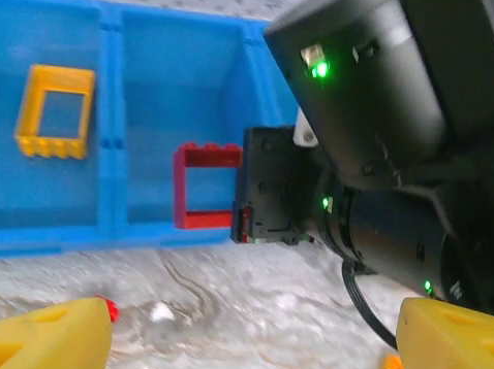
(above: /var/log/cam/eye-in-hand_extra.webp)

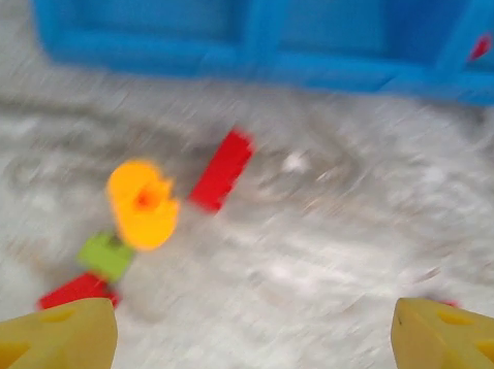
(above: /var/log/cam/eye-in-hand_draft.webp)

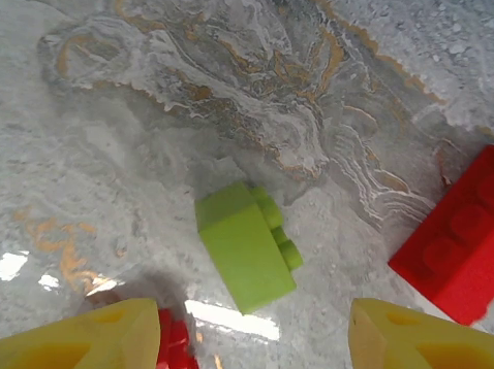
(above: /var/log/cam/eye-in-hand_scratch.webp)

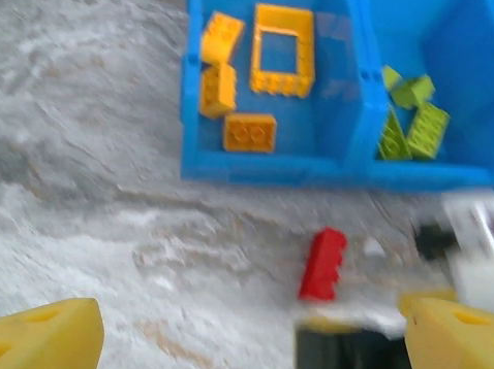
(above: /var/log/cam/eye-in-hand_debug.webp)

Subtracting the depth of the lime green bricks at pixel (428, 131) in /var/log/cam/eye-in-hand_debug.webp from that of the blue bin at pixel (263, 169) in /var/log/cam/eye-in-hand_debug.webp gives -8.3 centimeters.
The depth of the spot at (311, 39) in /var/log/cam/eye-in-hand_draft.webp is 37.1 centimeters.
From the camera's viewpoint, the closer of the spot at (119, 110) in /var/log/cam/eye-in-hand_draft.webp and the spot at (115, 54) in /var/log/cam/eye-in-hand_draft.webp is the spot at (115, 54) in /var/log/cam/eye-in-hand_draft.webp.
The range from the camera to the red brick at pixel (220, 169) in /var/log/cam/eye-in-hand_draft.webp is 30.0 centimeters.
